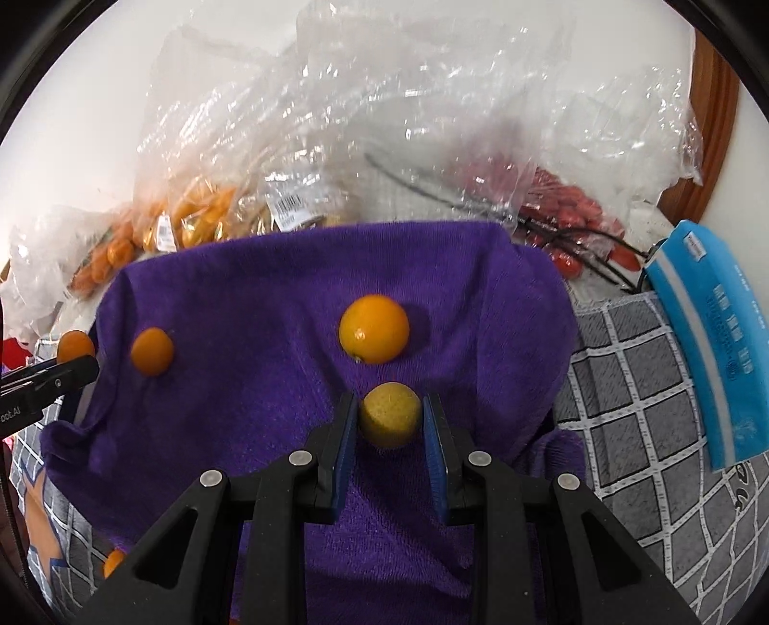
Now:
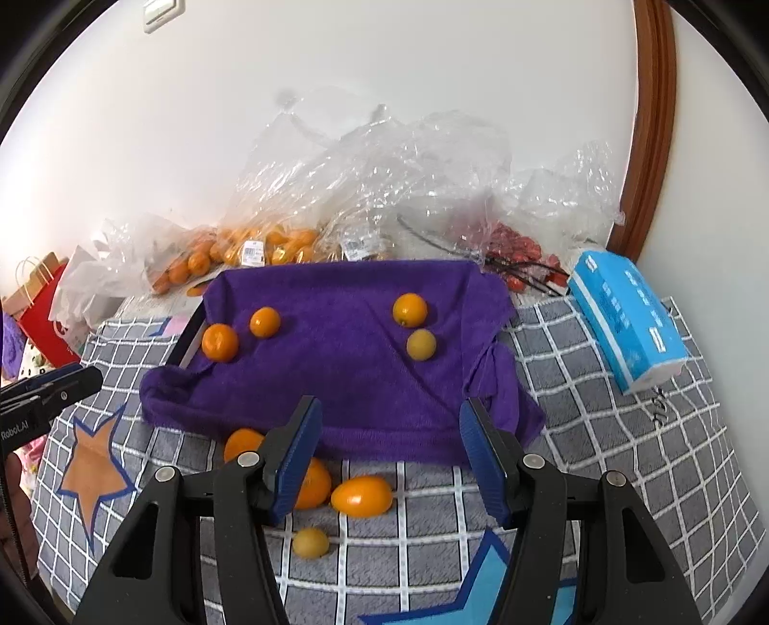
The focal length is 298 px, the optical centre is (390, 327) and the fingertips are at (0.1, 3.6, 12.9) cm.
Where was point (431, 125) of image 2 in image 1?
out of view
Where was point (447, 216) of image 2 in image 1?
[446, 141]
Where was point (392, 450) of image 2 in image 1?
out of view
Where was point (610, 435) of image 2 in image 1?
[689, 552]
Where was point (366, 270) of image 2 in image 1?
[301, 246]
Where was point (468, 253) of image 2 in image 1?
[487, 208]
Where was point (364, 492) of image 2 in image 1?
out of view
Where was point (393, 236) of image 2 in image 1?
[349, 181]
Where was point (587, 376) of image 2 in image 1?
[679, 454]
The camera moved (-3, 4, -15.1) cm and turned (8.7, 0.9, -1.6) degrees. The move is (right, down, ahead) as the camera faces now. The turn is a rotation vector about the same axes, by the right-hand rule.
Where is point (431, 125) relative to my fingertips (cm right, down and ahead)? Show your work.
Same point in image 1: out of view, so can't triangulate
Estimated depth ≈ 22.3 cm
Right of the camera ≈ 3.7 cm
Down from the camera ≈ -18.4 cm
From the fingertips = (right, down, depth) − fingertips = (3.7, -18.4, 22.3) − (0.1, 3.6, 12.9) = (3.6, -22.0, 9.4) cm
Between the fingers? no
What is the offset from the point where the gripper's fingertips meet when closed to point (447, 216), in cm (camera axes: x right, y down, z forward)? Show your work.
Same point in image 1: (446, 141)
Lens distortion: too large to triangulate
Estimated depth ≈ 30.3 cm
Right of the camera ≈ 6.2 cm
Down from the camera ≈ -12.1 cm
From the fingertips = (right, down, depth) − fingertips = (6.2, -12.1, 30.3) − (0.1, 3.6, 12.9) = (6.1, -15.7, 17.4) cm
Between the fingers? no
